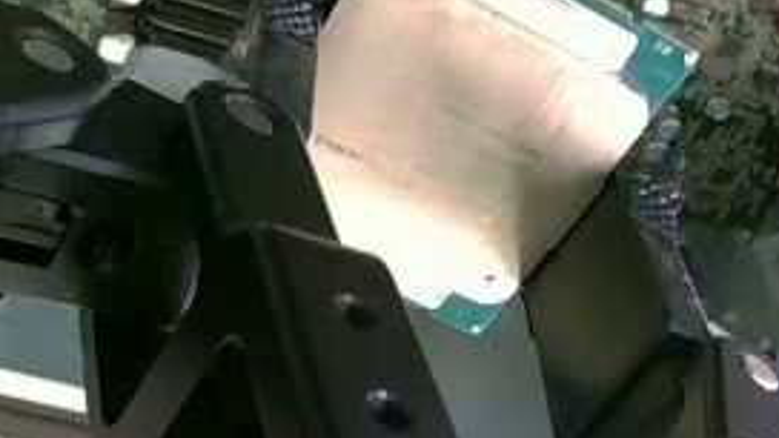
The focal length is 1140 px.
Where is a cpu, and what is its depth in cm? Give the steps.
Pixel: (494, 90)
Edge pixels: (316, 40), (592, 198)
Span in the image = sqrt((592 - 316)**2 + (198 - 40)**2) = 318 px
True span ~ 4.2 cm
Depth = focal length * true span / span in the image = 1140 * 4.2 / 318 = 15.1 cm
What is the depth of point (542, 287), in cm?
15.6
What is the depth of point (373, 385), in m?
0.079
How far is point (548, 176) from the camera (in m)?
0.150
